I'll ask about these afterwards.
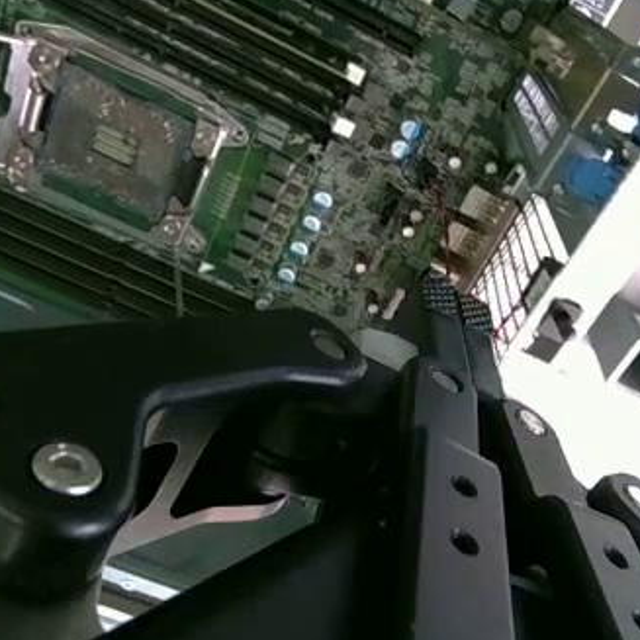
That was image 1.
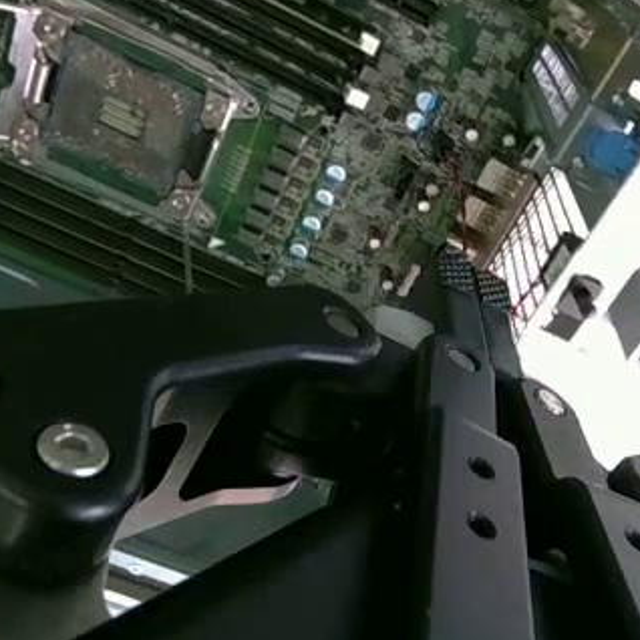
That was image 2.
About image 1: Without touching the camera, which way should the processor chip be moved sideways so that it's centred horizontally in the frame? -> right
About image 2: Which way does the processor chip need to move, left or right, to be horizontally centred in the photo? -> right
